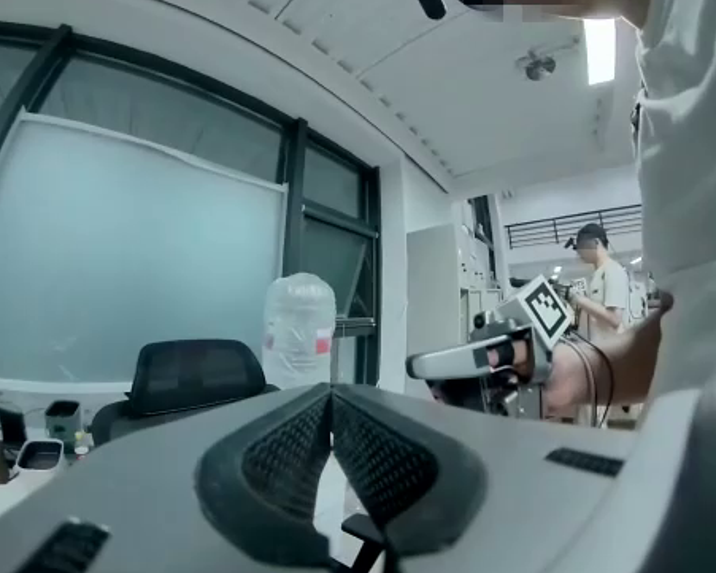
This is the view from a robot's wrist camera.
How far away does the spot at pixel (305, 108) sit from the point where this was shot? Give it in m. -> 1.41 m
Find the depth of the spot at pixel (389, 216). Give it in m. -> 2.09 m
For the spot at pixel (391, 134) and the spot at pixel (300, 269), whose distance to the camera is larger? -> the spot at pixel (391, 134)
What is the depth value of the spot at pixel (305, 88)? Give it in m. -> 1.22 m
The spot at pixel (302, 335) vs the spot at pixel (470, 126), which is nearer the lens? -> the spot at pixel (302, 335)
